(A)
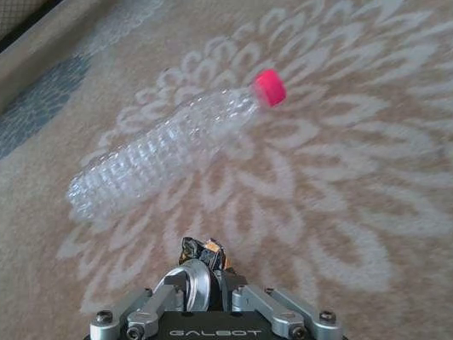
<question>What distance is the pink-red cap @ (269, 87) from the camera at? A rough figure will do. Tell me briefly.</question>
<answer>Its depth is about 30 cm.</answer>
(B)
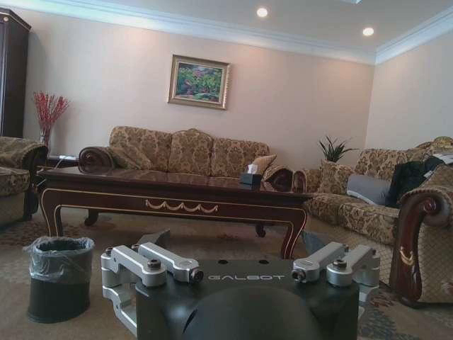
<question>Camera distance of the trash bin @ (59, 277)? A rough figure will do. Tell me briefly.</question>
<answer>That's 105 cm.</answer>
